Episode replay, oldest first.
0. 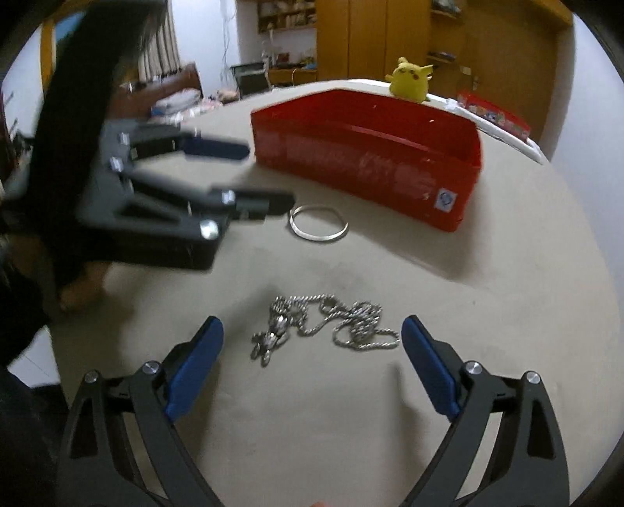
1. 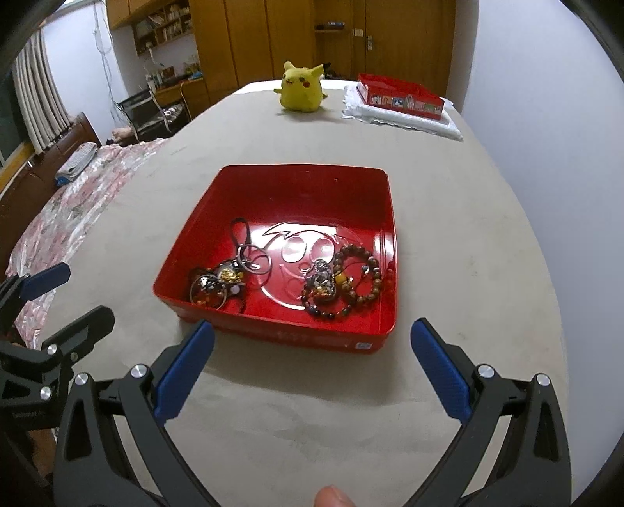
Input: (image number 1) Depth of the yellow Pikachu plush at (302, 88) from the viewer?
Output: about 21.2 inches
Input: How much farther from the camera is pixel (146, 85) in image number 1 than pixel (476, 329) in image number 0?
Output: 66.1 inches
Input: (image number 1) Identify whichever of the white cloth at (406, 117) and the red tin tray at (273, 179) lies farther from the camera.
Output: the white cloth
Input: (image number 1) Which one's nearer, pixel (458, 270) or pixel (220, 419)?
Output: pixel (220, 419)
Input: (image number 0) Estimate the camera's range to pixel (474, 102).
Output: about 19.4 inches
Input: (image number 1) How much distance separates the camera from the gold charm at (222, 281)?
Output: about 11.0 inches
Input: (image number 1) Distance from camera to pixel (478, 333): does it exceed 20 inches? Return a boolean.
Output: false
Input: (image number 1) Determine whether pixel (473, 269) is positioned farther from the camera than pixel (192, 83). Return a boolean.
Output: false
